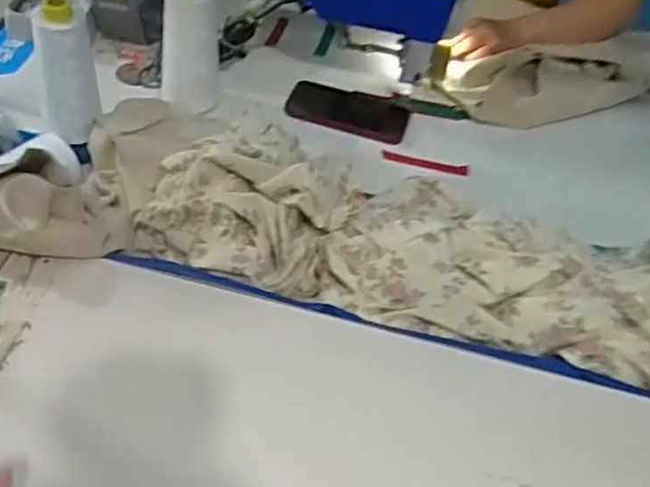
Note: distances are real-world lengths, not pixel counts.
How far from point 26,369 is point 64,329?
50 millimetres

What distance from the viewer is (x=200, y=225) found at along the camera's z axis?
2.310ft

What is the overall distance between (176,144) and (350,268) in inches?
9.89

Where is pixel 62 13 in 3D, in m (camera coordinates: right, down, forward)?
(-0.288, -0.251, 0.741)

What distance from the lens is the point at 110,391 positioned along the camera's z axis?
57.5cm

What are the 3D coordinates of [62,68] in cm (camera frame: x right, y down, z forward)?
(-31.2, -20.7, 79.9)

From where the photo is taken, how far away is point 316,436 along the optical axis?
22.54 inches

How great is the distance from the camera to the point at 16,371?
570 mm

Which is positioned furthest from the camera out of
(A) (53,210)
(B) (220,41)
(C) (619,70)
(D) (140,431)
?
(C) (619,70)

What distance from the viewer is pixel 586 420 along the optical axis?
0.595 m

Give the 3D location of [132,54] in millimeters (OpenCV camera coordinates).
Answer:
(-288, -280, 1012)

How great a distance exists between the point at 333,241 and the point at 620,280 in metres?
0.300

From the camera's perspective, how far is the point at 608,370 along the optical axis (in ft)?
2.183

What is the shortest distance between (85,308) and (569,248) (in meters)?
0.516

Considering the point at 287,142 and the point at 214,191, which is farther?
the point at 287,142

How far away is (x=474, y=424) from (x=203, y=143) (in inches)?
15.27

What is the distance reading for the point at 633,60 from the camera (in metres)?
1.118

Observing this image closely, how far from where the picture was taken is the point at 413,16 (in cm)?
86.5

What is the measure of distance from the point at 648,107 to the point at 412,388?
0.737 m

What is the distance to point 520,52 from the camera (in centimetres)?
110.3

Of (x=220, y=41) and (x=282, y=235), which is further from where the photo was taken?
(x=220, y=41)

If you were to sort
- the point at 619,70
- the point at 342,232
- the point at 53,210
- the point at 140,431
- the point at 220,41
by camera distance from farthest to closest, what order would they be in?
the point at 619,70 > the point at 220,41 > the point at 342,232 > the point at 53,210 > the point at 140,431

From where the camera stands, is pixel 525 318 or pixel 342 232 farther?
pixel 342 232
